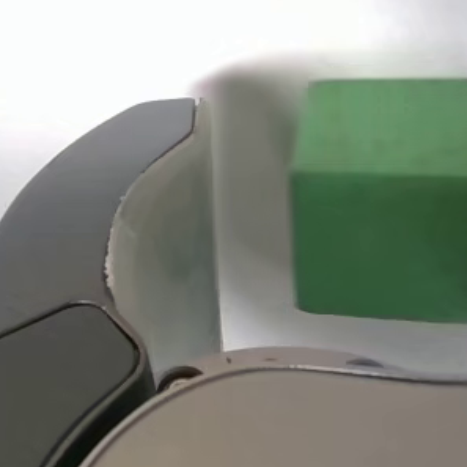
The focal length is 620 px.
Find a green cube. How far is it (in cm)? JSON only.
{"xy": [393, 167], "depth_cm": 11.2}
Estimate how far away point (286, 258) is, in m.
0.19
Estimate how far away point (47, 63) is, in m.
0.17
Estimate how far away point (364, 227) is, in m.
0.12
